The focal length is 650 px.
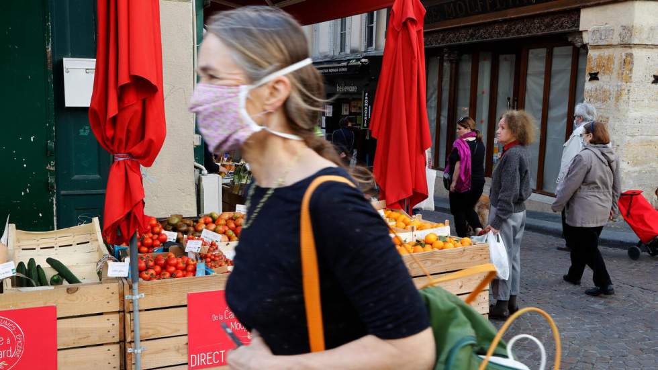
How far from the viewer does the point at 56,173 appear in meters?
6.25

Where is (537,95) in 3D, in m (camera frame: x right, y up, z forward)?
(4.15, 1.78, 12.91)

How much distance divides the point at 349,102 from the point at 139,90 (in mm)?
20749

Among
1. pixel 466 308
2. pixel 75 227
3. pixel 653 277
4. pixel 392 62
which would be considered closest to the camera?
pixel 466 308

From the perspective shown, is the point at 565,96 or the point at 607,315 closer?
the point at 607,315

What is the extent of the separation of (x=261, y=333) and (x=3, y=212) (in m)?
5.73

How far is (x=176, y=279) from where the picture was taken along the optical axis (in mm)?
3984

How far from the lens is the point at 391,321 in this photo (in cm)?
112

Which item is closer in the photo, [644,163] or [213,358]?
[213,358]

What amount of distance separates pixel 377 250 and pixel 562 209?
649cm

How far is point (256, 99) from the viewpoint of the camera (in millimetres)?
1310

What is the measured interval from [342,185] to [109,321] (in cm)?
312

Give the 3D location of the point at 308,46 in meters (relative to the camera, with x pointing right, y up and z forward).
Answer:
(-0.04, 0.29, 1.35)

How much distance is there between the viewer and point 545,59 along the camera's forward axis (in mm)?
12508

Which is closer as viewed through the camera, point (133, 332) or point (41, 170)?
point (133, 332)

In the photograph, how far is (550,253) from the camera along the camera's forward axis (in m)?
9.02

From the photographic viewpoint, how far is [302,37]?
1329mm

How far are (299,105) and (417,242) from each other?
13.2 ft

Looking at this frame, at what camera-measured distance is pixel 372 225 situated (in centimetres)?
113

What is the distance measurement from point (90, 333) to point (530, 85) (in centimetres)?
1111

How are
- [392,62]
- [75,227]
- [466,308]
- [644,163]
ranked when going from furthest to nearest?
[644,163] → [392,62] → [75,227] → [466,308]

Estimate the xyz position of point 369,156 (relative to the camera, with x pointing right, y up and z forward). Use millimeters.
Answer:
(1177, 817, 18797)

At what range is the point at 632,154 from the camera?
1056 centimetres
